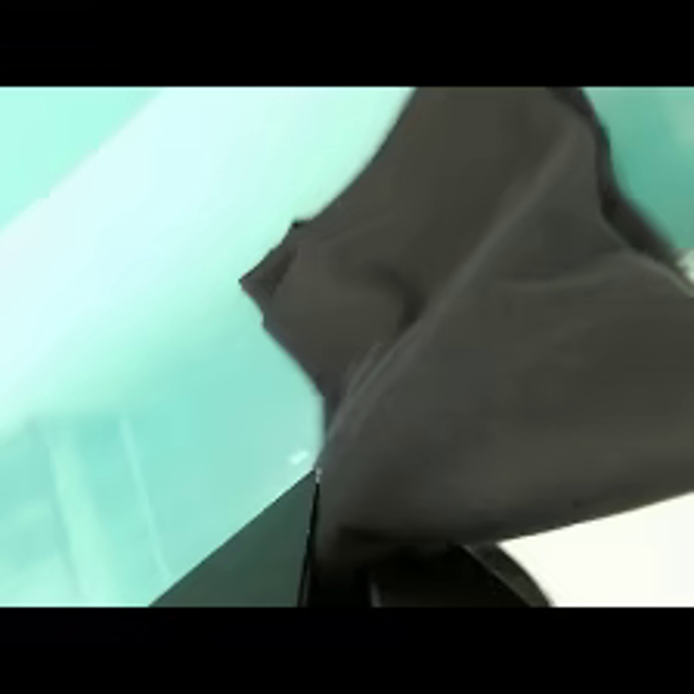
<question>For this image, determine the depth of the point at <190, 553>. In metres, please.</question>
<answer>about 0.458 m</answer>
